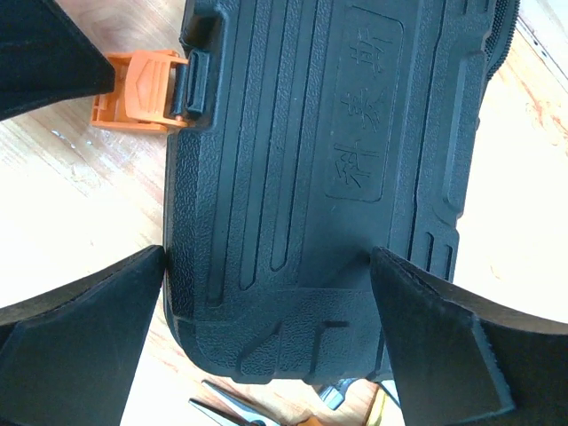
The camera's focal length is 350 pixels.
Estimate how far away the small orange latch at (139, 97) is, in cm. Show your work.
Actual span ≈ 3.5 cm
Edges: (138, 50), (141, 131)
Apparent span = √((141 − 138)² + (131 − 50)²) = 81 px
Distance from the camera = focal length × actual span / apparent span = 350 × 3.5 / 81 = 15.1 cm
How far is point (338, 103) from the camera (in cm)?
14.1
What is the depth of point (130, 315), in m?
0.116
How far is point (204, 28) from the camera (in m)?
0.133
